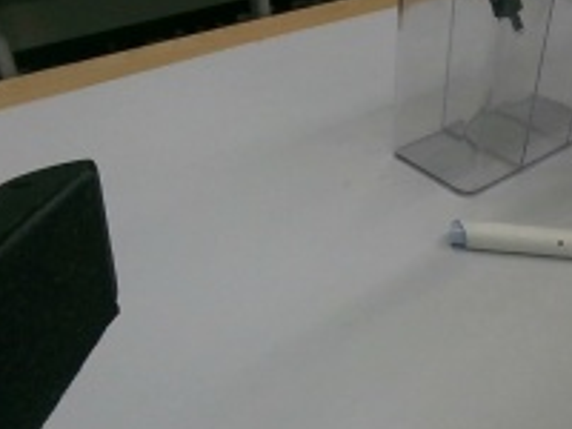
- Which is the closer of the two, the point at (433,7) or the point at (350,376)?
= point at (350,376)
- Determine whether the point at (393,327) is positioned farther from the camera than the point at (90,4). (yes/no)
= no
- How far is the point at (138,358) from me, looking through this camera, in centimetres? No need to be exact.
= 24
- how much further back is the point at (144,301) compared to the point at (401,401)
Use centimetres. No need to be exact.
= 5
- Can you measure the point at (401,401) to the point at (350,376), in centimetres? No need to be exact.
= 2
